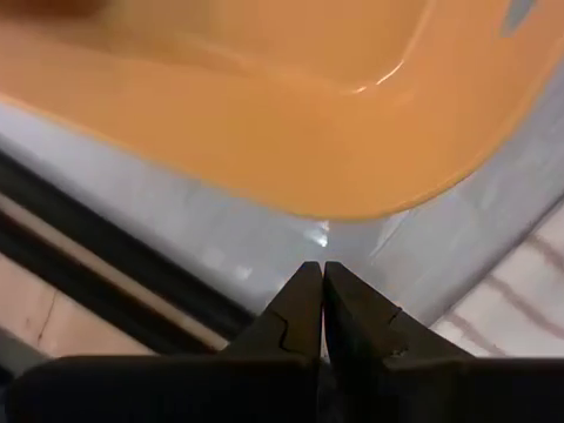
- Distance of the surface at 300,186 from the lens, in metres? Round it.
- About 0.12m.
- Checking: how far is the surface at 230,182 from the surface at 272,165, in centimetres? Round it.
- About 2cm.
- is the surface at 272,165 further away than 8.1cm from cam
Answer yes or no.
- Yes.
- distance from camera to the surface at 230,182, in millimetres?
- About 110mm.
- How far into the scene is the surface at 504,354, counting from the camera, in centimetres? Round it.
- About 22cm.
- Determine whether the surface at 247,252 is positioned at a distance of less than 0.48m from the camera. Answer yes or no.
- Yes.
